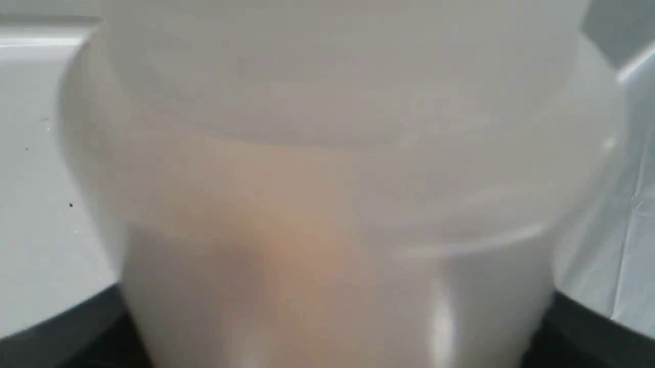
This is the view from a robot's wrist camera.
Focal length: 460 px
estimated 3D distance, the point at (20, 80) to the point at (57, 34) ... 34 mm
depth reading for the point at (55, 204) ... 259 mm
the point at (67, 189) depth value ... 265 mm
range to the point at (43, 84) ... 246 mm
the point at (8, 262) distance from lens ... 237 mm
